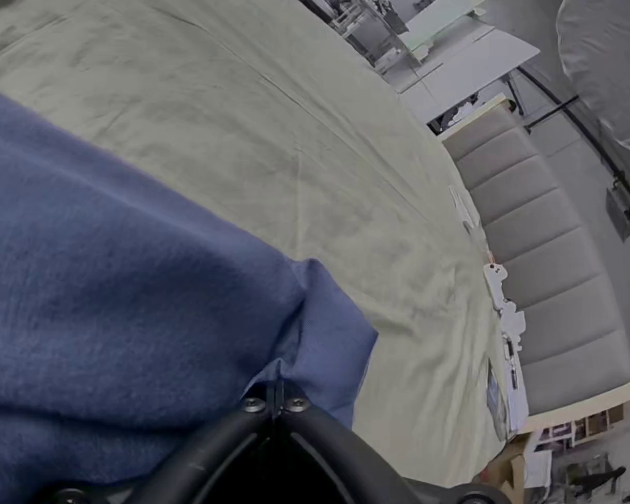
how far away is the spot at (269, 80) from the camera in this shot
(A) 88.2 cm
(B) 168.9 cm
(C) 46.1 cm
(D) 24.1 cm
D
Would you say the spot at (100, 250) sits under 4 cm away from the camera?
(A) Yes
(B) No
B
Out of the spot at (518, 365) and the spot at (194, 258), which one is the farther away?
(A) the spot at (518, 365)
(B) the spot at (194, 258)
A
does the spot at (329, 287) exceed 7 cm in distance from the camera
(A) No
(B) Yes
B
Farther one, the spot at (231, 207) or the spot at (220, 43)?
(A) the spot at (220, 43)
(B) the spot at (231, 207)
A
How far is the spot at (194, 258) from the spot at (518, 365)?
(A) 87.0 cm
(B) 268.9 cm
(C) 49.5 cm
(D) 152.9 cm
A
